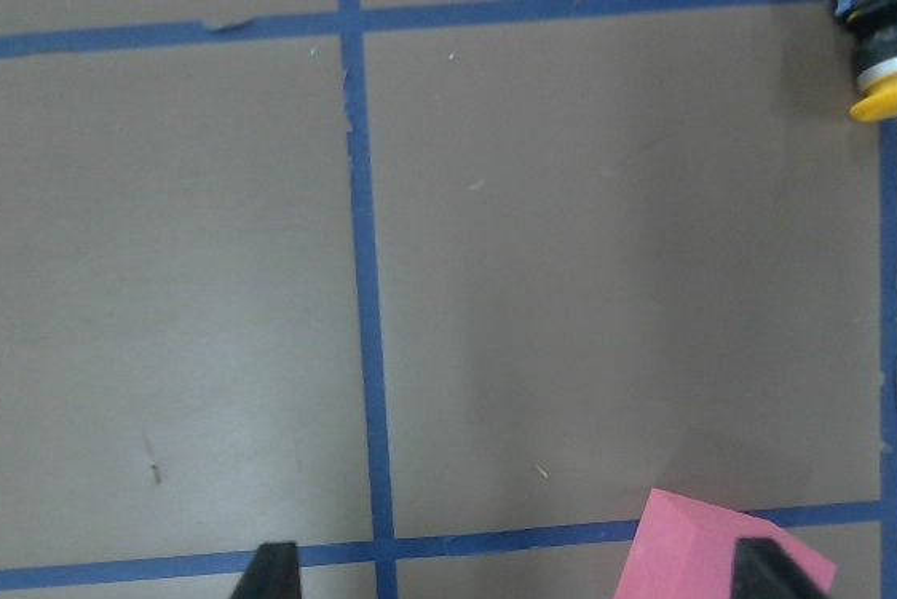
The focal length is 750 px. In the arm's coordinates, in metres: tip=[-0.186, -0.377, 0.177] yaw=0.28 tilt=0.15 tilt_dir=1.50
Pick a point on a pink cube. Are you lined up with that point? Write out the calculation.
Pink cube: pixel (674, 591)
Where the gripper would land: (475, 439)
Offset right in the picture ≈ 0.072 m
Offset up in the picture ≈ -0.052 m
Picture right, in the arm's axes = (cos(yaw), sin(yaw)) = (cos(0.28), sin(0.28)) = (0.961, 0.276)
Picture up, in the arm's axes = (-sin(yaw), cos(yaw)) = (-0.276, 0.961)
Move = offset right · picture right + offset up · picture up = 0.072 · (0.961, 0.276) + (-0.052) · (-0.276, 0.961) = (0.084, -0.030) m
Target = tip + move = (-0.186, -0.377) + (0.084, -0.030) = (-0.102, -0.407) m
Length of the move = √(0.084² + (-0.030)²) = 0.089 m
Lined up (within 0.02 m)? 0.089 ≥ 0.02, so no
